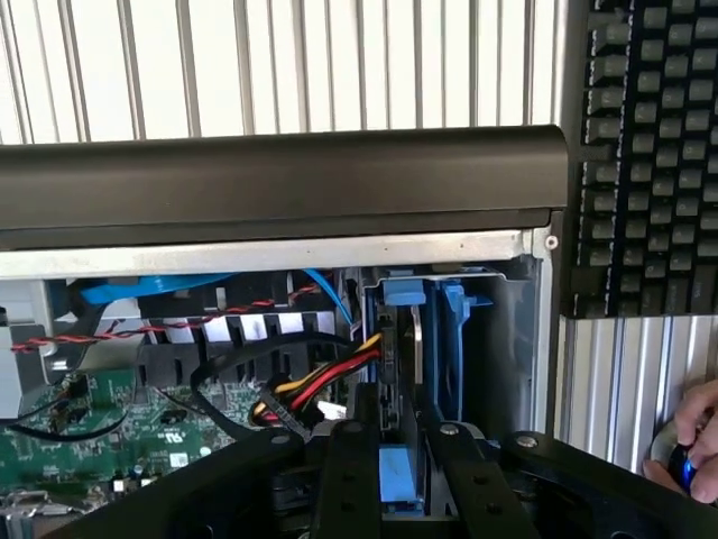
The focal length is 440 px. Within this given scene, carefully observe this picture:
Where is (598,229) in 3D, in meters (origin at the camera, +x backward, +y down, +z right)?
(-0.303, -0.031, 0.166)

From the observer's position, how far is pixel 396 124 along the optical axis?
32.7 centimetres

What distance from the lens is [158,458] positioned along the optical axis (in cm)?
34.3

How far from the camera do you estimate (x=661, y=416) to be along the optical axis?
0.374 metres

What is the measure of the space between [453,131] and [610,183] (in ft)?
0.647

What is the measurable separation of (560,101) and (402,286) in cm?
23.7

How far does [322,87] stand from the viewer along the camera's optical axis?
32.0 cm

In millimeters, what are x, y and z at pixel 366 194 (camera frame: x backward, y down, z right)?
(-157, -28, 3)

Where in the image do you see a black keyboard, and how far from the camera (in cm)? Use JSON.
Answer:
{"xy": [651, 156], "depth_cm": 29.8}

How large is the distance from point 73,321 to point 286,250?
10.8 cm

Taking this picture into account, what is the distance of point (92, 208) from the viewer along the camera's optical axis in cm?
15.6

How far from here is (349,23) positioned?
31.4cm

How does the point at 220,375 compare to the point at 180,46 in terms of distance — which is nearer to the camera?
the point at 220,375

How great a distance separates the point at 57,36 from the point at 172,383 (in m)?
0.258

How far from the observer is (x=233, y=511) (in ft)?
0.289

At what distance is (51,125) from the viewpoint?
1.037 feet

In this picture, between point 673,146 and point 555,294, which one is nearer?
point 555,294

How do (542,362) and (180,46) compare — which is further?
(180,46)
